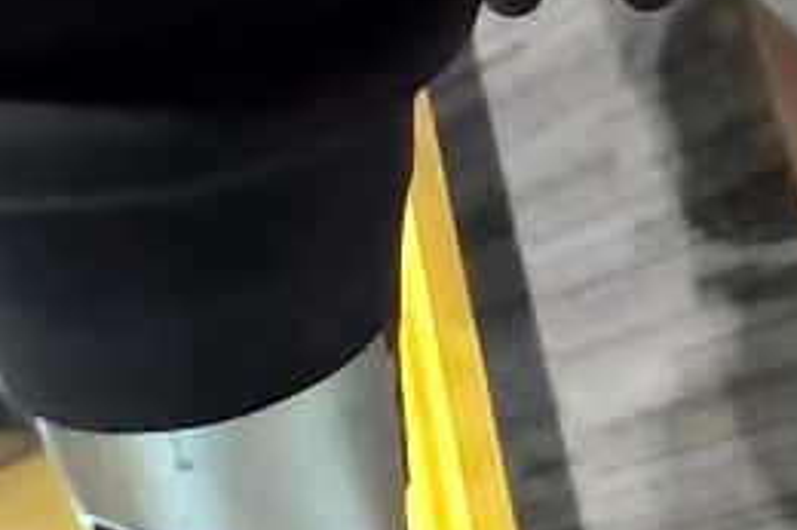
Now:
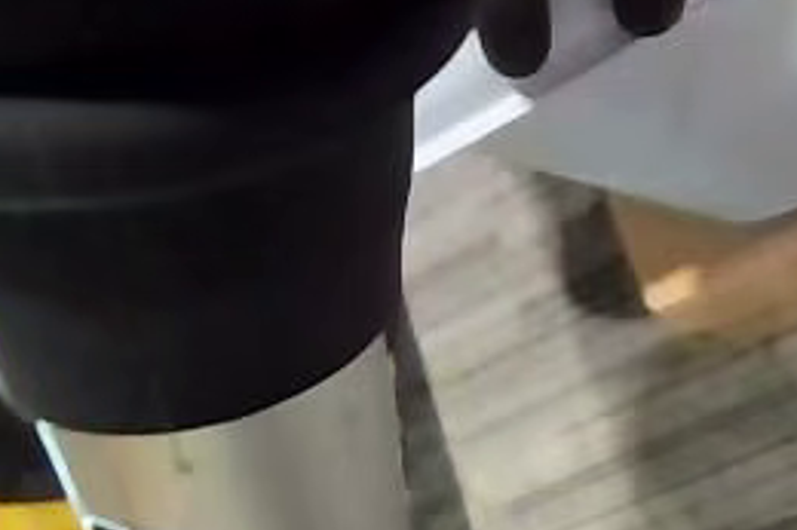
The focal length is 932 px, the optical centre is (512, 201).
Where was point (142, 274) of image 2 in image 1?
on the gripper
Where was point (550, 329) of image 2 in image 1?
[664, 251]
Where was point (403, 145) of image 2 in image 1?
on the gripper
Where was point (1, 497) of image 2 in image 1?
hidden
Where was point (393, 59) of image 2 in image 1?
on the gripper
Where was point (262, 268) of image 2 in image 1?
on the gripper
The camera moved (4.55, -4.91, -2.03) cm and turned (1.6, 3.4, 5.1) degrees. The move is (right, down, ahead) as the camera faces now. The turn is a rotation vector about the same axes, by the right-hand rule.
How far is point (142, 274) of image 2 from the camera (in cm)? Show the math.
Match in image 1: it moves with the camera, so can't triangulate
Depth: about 7.0 cm
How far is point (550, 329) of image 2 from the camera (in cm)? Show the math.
Match in image 1: (664, 251)
Lens distortion: small
With the camera's turn undone = (664, 251) rotated by (-1.6, -3.4, -5.1) degrees = (613, 265)
Parallax in y = 265 - 329 = -64 px
Pixels from centre = 265 - 201 = 64 px
Depth = (focal length * move down - pixels from centre * move ahead) / parallax = (932 * (-4.91) - 64 * (-2.03)) / (-64) = (-4576.12 - (-129.92)) / (-64) = -4446.2 / (-64) = 69.5 cm
